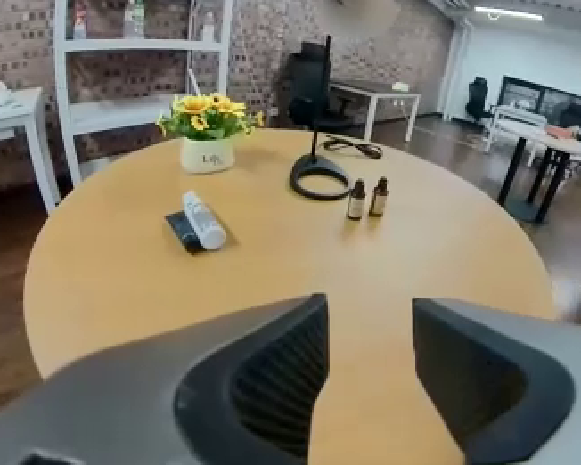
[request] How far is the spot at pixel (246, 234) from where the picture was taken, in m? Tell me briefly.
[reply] It's 0.48 m away.
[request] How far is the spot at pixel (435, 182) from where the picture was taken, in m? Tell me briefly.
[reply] It's 0.67 m away.
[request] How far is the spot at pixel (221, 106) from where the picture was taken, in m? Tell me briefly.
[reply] It's 0.57 m away.
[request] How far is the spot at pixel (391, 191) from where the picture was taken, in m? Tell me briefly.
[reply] It's 0.62 m away.
